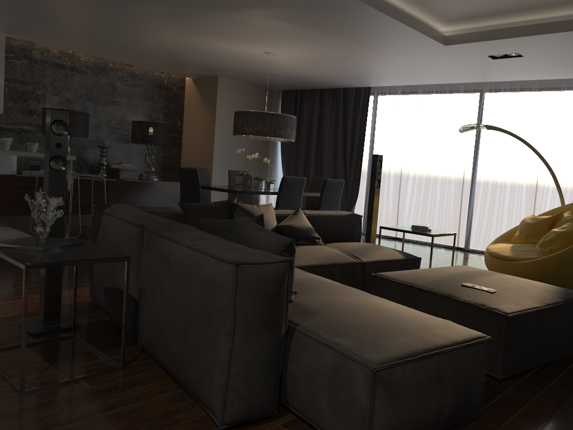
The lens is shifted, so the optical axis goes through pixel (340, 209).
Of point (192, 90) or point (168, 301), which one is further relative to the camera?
point (192, 90)

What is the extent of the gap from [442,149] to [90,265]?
19.0 ft

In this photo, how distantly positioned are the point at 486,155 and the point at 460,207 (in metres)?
0.88

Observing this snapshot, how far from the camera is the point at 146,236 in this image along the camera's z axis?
8.48 ft

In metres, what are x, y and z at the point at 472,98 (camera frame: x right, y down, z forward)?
(2.03, -1.71, 7.59)

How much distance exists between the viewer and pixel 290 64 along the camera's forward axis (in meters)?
6.85

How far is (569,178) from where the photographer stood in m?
6.80

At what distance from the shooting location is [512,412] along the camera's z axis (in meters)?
2.29

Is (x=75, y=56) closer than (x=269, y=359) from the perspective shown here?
No

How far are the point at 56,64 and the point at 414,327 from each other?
7301 millimetres

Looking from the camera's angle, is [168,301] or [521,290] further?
[521,290]

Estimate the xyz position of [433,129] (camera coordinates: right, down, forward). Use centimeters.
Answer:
(151, -130, 794)

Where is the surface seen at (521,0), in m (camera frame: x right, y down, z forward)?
(1.60, -1.85, 4.34)

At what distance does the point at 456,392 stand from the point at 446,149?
6219 millimetres

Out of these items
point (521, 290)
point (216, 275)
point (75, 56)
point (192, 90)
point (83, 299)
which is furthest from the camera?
point (192, 90)

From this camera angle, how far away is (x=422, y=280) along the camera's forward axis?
314 cm

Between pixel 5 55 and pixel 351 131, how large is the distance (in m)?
5.18

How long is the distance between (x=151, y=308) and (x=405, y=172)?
20.8 ft

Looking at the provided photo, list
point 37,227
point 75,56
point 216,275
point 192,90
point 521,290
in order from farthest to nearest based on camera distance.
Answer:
point 192,90 > point 75,56 > point 521,290 > point 37,227 > point 216,275

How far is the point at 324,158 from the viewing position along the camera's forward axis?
8.92 metres

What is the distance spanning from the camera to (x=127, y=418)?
197cm

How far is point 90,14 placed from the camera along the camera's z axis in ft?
17.1

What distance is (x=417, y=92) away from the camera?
8.11 meters
